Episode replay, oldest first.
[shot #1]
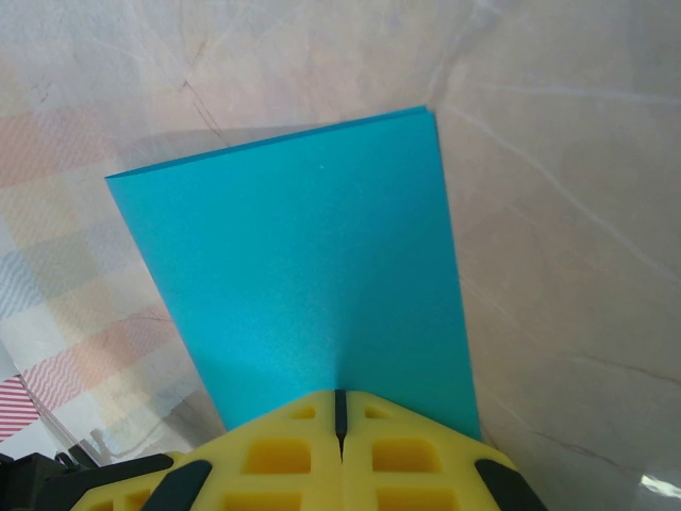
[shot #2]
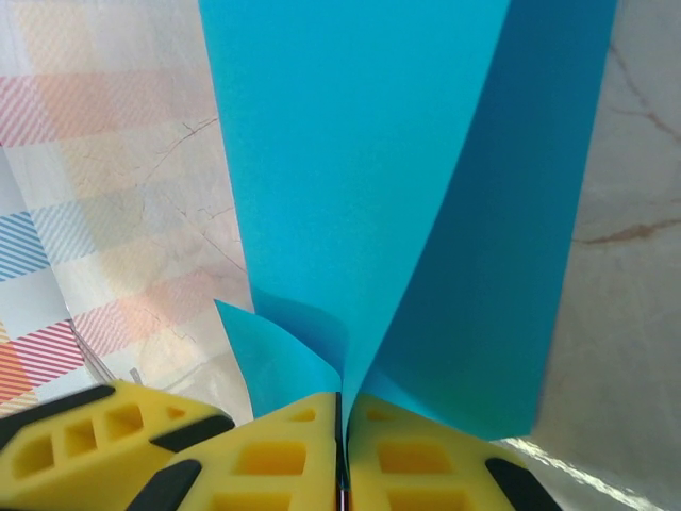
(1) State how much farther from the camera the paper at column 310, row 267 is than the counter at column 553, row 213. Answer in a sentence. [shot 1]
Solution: Relative to the camera, the paper at column 310, row 267 is deeper than the counter at column 553, row 213 by 32 millimeters.
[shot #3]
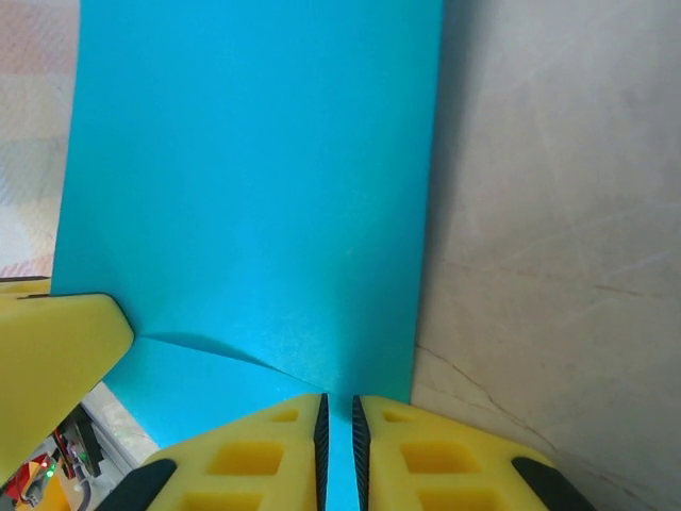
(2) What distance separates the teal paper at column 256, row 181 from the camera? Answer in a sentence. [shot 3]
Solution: The image puts the teal paper at column 256, row 181 at a depth of 86 millimeters.
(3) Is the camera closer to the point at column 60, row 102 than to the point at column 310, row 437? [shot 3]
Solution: no
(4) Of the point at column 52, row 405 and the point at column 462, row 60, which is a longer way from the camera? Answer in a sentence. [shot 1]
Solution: For the point at column 52, row 405 versus the point at column 462, row 60, the deeper object is the point at column 52, row 405.
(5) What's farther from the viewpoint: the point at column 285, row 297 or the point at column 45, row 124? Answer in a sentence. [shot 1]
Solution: Between the point at column 285, row 297 and the point at column 45, row 124, the greater distance from the camera belongs to the point at column 45, row 124.
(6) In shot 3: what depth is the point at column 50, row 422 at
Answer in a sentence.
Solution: The camera is separated from the point at column 50, row 422 by 89 millimeters.
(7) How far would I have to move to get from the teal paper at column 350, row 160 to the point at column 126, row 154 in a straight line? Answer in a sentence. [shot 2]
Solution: The Euclidean distance from the teal paper at column 350, row 160 to the point at column 126, row 154 measures 149 millimeters.
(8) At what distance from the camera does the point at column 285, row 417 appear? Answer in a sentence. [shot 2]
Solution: The camera is separated from the point at column 285, row 417 by 77 millimeters.
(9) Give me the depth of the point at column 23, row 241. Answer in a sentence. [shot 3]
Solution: The point at column 23, row 241 has a depth from the camera of 287 millimeters.
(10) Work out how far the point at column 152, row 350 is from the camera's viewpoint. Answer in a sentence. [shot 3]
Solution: From the lens, the point at column 152, row 350 is about 130 millimeters away.
